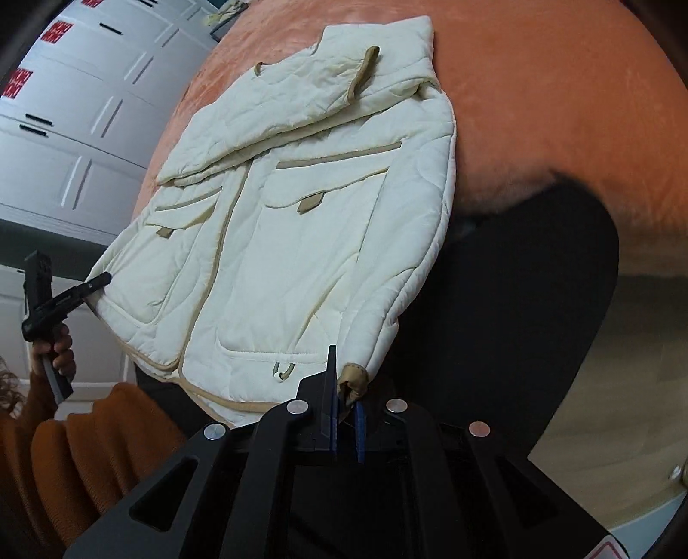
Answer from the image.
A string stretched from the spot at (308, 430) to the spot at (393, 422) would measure 25 millimetres.
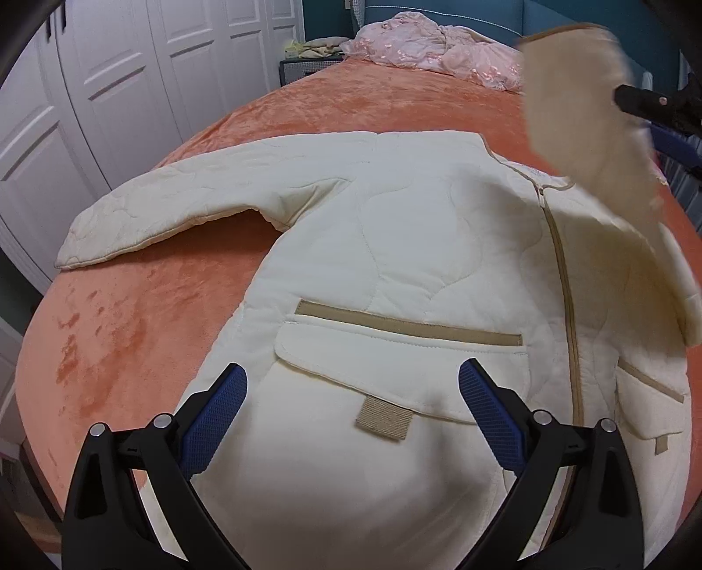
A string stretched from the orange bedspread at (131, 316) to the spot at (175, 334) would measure 62 millimetres.
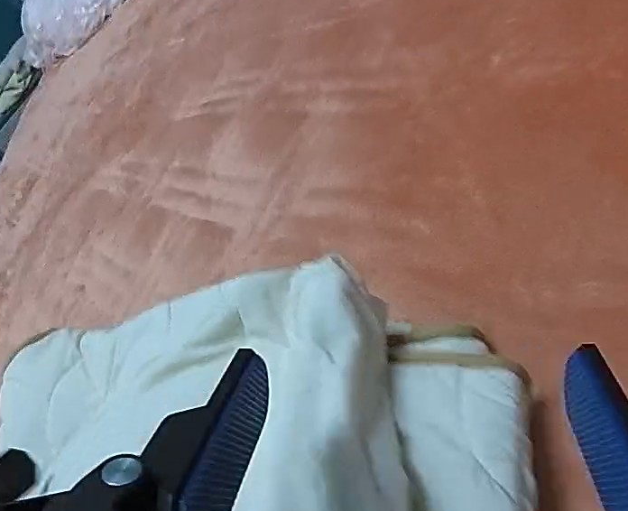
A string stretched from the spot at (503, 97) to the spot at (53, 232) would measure 515 millimetres.
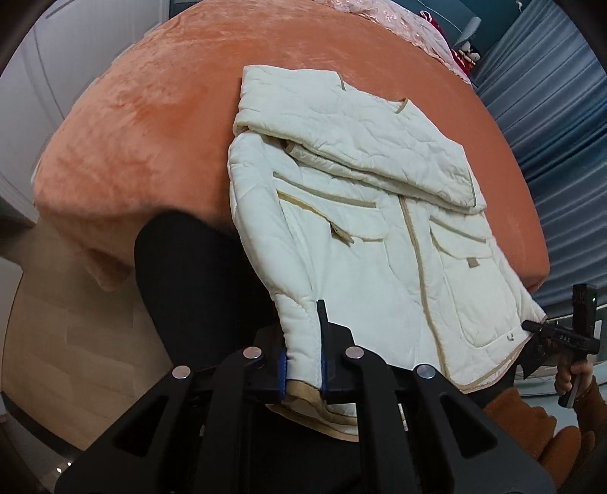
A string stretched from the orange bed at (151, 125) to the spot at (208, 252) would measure 228 millimetres.
